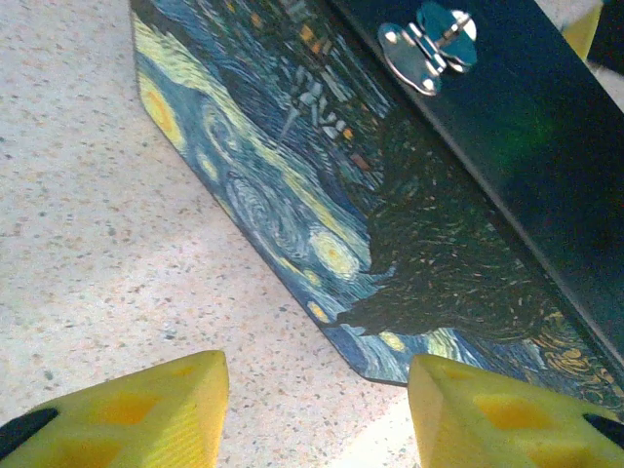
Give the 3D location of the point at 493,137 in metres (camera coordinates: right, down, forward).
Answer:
(0.051, -0.027, 0.106)

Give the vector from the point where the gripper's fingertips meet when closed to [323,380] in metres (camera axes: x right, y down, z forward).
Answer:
(0.006, 0.064, 0.159)

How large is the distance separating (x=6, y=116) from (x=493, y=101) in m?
0.270

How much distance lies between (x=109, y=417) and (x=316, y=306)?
17.3cm

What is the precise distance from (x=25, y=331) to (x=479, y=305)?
9.03 inches

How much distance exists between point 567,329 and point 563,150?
0.175ft

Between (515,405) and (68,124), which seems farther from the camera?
(68,124)

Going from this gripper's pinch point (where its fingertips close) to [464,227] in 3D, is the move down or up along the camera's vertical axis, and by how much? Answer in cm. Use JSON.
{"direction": "up", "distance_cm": 3.6}

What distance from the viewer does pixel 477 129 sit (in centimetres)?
10.5

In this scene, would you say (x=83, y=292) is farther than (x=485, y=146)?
Yes

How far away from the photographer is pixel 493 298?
12.0 centimetres

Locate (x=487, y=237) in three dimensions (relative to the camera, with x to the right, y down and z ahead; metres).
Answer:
(0.050, 0.001, 0.108)

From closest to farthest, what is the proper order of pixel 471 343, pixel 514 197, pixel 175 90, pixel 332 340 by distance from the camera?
pixel 514 197 < pixel 471 343 < pixel 175 90 < pixel 332 340

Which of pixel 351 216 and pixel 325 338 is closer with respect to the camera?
pixel 351 216

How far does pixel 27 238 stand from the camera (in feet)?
0.712

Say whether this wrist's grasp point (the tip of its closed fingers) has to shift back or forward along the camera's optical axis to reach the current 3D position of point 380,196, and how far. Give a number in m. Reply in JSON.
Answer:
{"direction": "forward", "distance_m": 0.039}

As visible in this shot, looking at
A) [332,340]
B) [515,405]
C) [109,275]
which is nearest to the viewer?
[515,405]

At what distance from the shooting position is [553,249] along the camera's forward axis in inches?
4.04

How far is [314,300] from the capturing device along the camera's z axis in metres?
0.233

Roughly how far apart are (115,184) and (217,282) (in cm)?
9.0

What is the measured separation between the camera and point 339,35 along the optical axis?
104mm

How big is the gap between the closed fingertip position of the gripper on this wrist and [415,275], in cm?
6.6

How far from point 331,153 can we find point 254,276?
0.453 ft

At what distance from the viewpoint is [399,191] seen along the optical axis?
12.4cm

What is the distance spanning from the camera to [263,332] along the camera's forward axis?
247 millimetres

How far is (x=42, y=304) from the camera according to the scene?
21.2 centimetres

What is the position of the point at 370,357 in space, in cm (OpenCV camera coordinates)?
(3.4, 7.2, 22.1)
